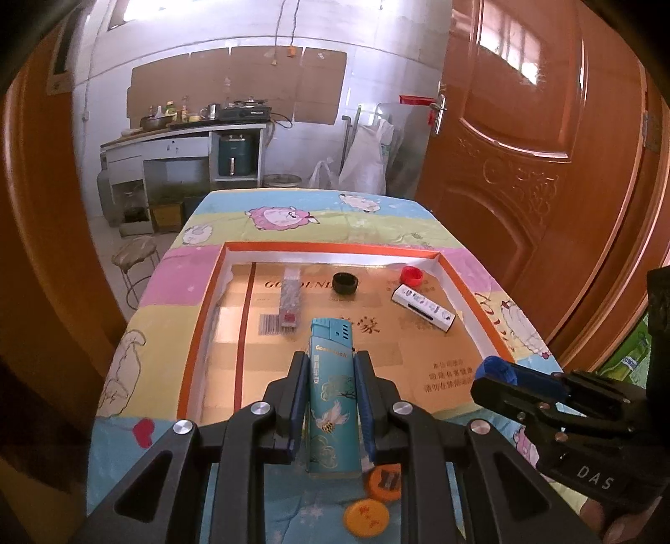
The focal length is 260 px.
Let me know the depth of the black cap located at column 345, row 283. Answer: 31.1 cm
What's the range from the camera to the red cap located at column 411, row 275? Answer: 34.5 cm
camera to the kitchen counter located at column 184, row 133 distance pls Answer: 113.1 cm
In terms of depth, which comes first from the camera: the teal lighter located at column 333, row 393 or the stool located at column 136, row 255? Answer: the teal lighter
Depth reading at the shallow orange-rimmed tray located at column 330, row 245? Answer: 32.5 cm
Guess how far the cartoon-print cloth located at column 268, row 218 is from the lens. Answer: 43.9 cm
i need the depth for the white patterned lighter located at column 422, row 307 Answer: 28.0 cm
